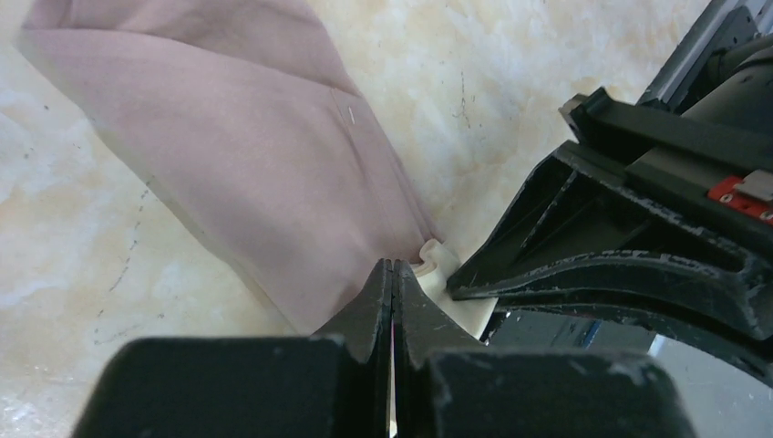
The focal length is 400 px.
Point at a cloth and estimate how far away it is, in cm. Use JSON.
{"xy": [211, 82], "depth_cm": 16.1}
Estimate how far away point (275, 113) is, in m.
0.173
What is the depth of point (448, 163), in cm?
21.7
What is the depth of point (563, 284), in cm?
14.6
